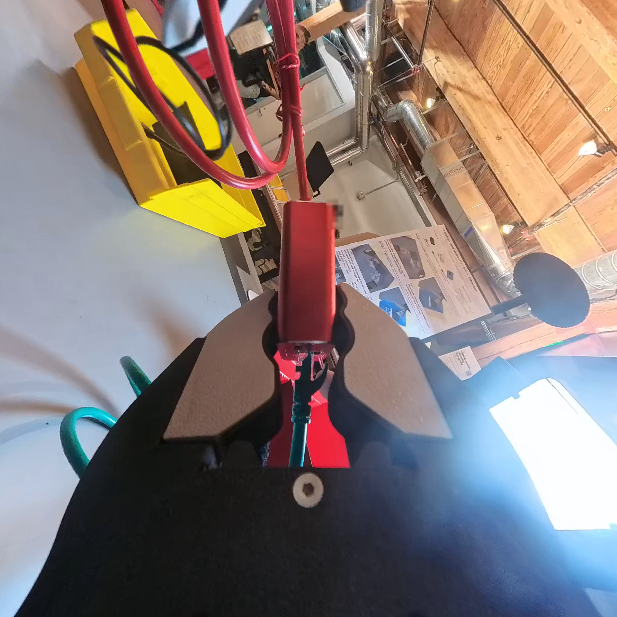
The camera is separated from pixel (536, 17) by 2.30 m.
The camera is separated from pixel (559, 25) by 2.16 m.
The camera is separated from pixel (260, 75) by 2.92 m.
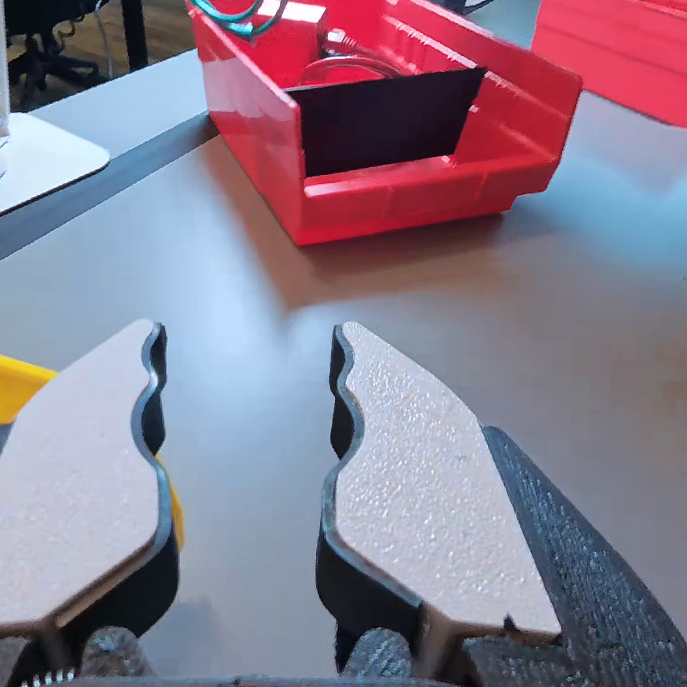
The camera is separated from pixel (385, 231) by 0.41 m.
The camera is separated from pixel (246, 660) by 0.19 m.
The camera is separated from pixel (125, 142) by 0.49 m.
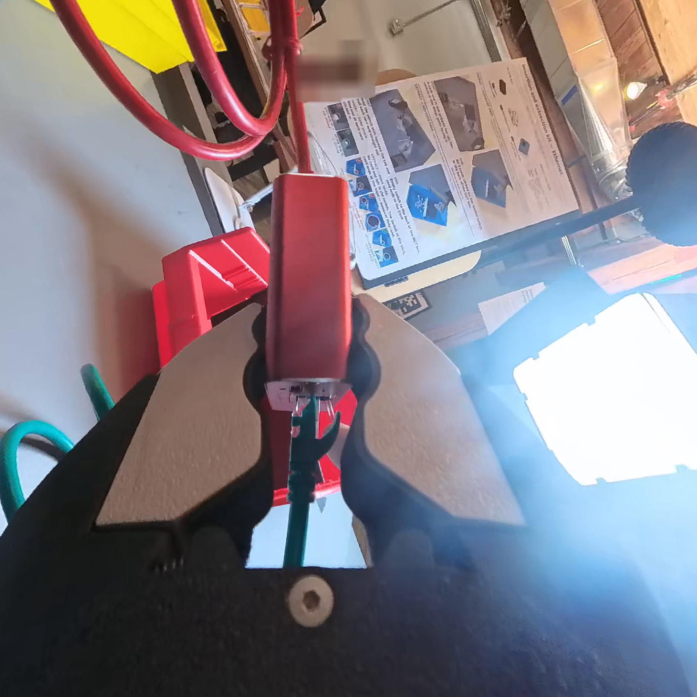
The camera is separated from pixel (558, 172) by 0.70 m.
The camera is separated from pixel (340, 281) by 0.11 m.
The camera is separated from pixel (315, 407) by 0.11 m.
